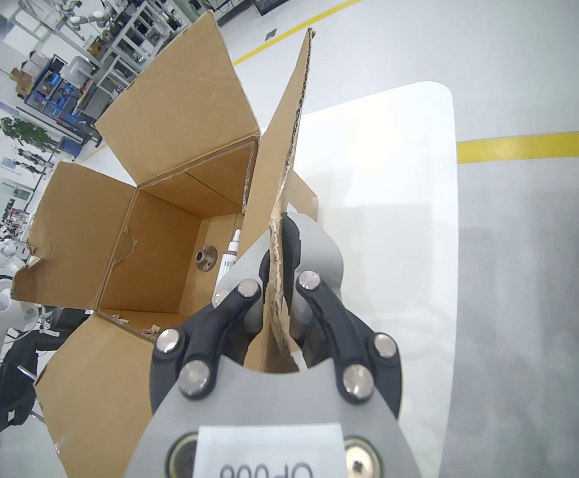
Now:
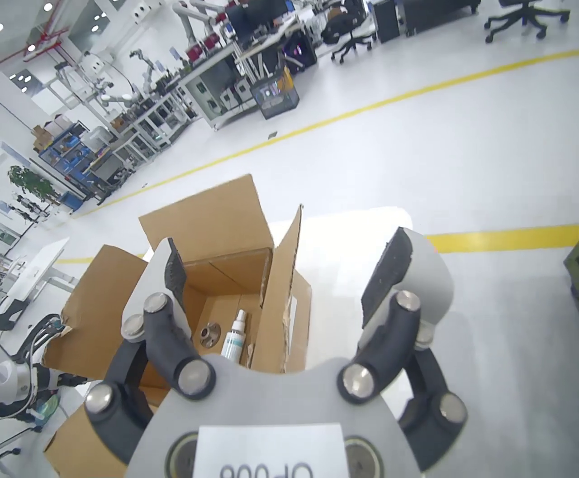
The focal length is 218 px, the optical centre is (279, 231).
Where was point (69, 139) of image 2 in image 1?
[50, 78]
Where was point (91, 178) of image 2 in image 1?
[82, 118]
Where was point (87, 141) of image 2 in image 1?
[68, 76]
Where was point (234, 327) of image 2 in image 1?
[230, 248]
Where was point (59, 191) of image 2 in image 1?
[56, 137]
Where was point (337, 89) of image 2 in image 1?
out of view
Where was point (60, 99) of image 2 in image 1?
[29, 32]
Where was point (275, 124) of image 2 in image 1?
[273, 20]
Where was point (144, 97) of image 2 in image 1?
[118, 12]
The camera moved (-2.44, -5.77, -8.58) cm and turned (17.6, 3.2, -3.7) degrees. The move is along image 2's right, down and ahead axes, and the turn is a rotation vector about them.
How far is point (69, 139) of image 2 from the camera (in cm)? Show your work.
In image 1: (50, 78)
Lens distortion: too large to triangulate
Depth by eye ≈ 454.4 cm
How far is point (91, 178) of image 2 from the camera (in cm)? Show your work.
In image 1: (82, 118)
Lens distortion: too large to triangulate
Depth by eye ≈ 463.7 cm
